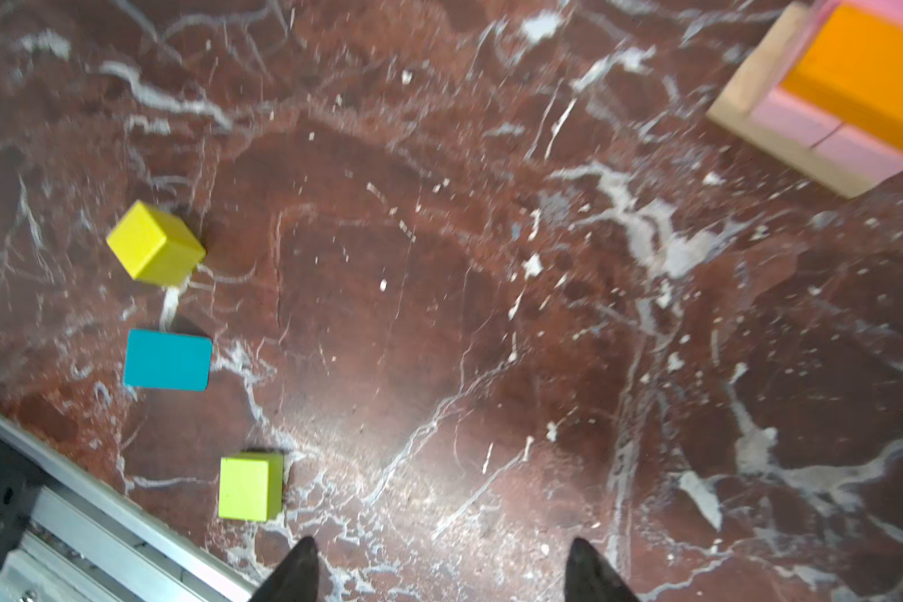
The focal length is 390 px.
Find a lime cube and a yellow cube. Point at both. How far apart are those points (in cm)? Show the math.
Lime cube: pixel (251, 487), depth ≈ 21.0 cm
Yellow cube: pixel (156, 245), depth ≈ 21.4 cm
Gap in the image plane ≈ 13.6 cm
Depth gap = 21.4 - 21.0 = 0.4 cm
Total distance = √(gap in the image plane² + depth gap²) = √(13.6² + 0.4²) = 13.6 cm
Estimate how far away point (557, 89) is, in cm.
20.8
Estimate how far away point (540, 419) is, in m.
0.200
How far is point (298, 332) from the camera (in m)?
0.228
